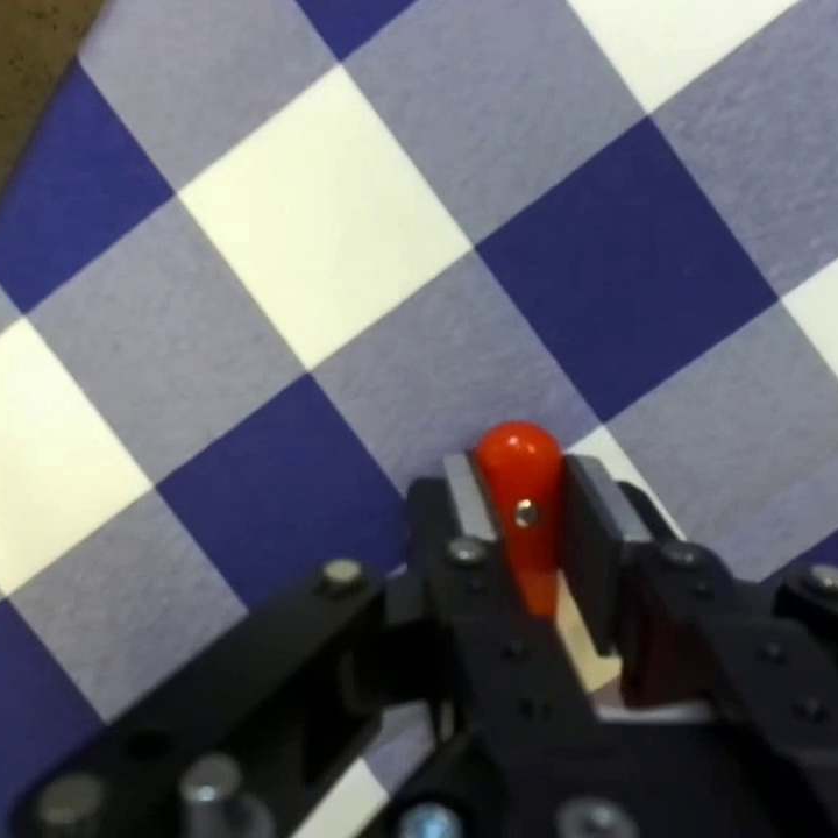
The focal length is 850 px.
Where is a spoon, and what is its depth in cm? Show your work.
Location: (519, 467)
Edge pixels: (507, 421), (557, 575)
Size in pixels = √((557 - 507)² + (575 - 421)²) = 162 px
Real size ≈ 3.1 cm
Depth = focal length · real size / size in pixels = 850 · 3.1 / 162 = 16.3 cm
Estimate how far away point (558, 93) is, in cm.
16.0
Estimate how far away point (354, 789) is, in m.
0.18
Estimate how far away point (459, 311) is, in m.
0.17
